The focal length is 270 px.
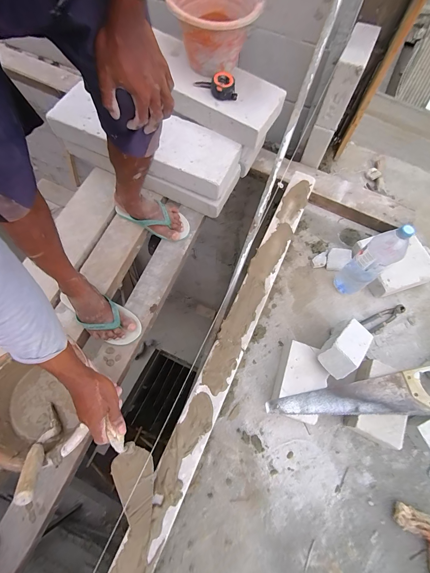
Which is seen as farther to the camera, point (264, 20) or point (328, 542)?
point (264, 20)

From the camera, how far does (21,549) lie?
0.617 metres

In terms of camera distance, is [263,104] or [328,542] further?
[263,104]

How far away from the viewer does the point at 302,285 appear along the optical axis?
3.073 ft

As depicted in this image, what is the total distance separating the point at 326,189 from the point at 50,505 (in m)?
1.273

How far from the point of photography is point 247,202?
1678 millimetres

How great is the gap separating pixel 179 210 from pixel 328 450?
0.872 metres

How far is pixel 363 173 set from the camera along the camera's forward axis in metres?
1.131

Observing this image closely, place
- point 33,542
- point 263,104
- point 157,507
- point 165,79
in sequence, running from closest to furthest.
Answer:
point 165,79 < point 157,507 < point 33,542 < point 263,104

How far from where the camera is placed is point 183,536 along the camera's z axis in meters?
0.664

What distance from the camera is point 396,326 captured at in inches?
35.34

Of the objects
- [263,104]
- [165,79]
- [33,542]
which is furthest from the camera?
[263,104]

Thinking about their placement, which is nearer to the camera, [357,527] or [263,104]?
[357,527]

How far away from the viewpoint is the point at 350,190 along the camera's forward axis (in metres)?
1.048

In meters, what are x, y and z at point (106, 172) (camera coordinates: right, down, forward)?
(-0.382, -0.402, 0.954)

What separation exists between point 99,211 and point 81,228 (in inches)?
3.28

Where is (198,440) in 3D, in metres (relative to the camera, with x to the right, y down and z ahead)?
(-0.036, 0.324, 0.570)

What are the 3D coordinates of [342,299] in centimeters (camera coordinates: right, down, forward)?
(43.6, 4.5, 92.3)

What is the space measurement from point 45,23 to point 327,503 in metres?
1.126

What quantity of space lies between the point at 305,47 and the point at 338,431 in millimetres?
1215

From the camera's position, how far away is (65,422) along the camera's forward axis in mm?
631

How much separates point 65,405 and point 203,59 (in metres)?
1.012

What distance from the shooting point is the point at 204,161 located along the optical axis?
2.687ft
